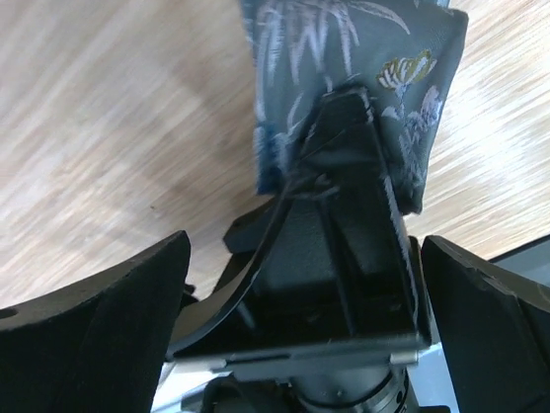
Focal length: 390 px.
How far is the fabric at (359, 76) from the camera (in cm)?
12.1
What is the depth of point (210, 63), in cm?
15.8
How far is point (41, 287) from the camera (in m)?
0.268
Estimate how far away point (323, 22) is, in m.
0.113
